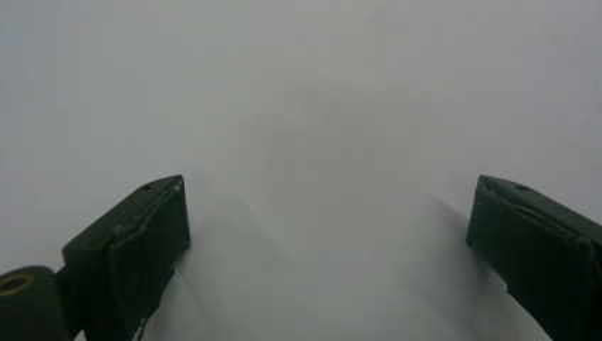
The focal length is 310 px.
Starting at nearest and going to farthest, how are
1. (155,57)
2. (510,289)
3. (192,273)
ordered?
1. (510,289)
2. (192,273)
3. (155,57)

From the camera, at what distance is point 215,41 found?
15.2 centimetres

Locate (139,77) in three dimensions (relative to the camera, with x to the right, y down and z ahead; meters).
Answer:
(-0.074, -0.042, 0.141)

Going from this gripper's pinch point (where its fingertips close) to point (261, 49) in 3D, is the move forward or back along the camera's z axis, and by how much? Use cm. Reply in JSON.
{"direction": "forward", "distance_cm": 3.7}

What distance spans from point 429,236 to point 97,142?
13.0 centimetres

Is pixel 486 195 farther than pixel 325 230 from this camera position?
No

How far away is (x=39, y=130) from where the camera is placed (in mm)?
127

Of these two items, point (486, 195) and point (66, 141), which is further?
point (66, 141)

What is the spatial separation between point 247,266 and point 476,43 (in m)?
0.146

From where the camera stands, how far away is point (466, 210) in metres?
0.105

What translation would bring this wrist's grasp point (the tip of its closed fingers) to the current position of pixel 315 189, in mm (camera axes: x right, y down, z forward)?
(-3, 0, -3)

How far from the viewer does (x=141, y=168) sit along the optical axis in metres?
0.116

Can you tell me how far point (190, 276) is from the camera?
9.6 centimetres

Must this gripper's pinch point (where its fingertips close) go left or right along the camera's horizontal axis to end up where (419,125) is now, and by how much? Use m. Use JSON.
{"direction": "right", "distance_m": 0.039}

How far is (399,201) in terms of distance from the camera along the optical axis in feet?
0.352

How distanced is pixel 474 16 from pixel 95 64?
7.53 inches

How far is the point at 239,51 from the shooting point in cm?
14.8

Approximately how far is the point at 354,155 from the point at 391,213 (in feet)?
0.085

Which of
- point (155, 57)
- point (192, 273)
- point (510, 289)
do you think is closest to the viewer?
point (510, 289)

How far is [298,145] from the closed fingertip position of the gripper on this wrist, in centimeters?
2.0

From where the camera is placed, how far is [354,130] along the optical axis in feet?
0.403

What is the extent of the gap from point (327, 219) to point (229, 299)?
0.129 feet

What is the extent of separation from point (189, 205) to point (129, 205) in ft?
0.128

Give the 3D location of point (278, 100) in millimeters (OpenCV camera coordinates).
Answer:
(-9, -30, 132)

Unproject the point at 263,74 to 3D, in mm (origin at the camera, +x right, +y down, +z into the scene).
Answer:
(-17, -43, 140)

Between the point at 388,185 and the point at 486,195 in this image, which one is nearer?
the point at 486,195

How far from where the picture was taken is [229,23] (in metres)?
0.160
